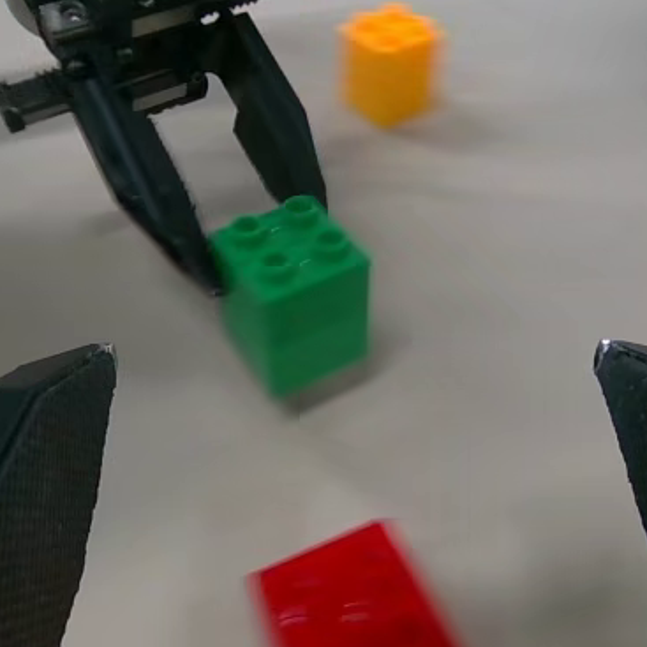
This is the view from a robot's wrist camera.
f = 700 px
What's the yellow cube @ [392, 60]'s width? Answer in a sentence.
The true width of the yellow cube @ [392, 60] is 3.9 centimetres.

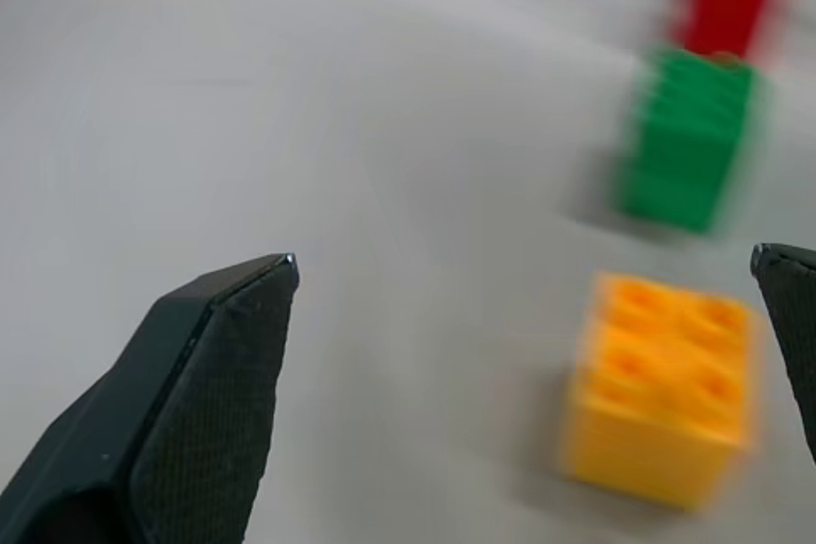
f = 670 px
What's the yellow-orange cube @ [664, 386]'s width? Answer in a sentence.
The true width of the yellow-orange cube @ [664, 386] is 3.2 centimetres.

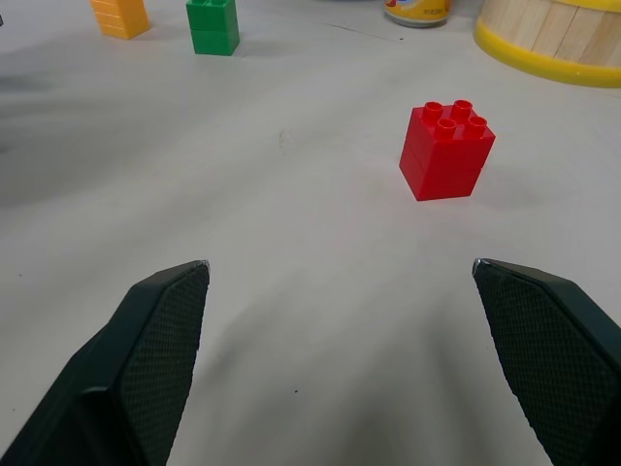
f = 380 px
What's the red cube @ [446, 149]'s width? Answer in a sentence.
The true width of the red cube @ [446, 149] is 3.9 centimetres.

